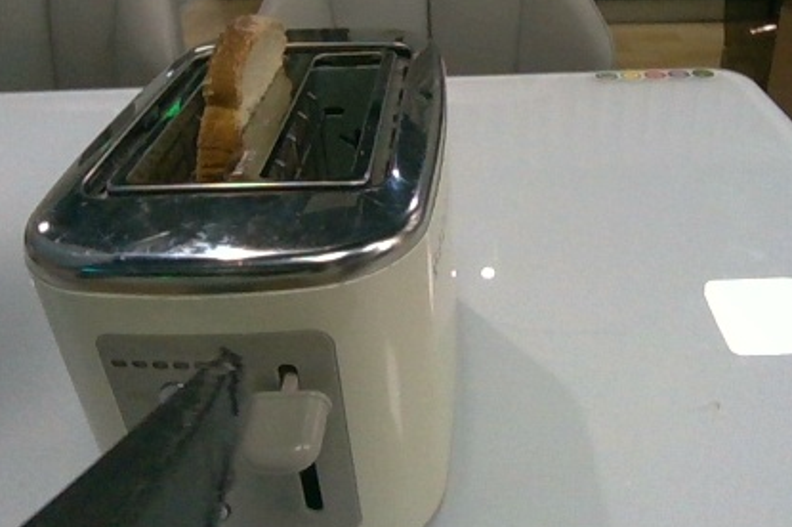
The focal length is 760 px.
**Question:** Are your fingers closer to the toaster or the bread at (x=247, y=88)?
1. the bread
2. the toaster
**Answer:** 2.

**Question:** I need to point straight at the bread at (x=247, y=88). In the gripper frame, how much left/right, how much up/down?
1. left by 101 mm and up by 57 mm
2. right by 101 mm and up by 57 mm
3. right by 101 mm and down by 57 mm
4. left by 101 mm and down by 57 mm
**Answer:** 4.

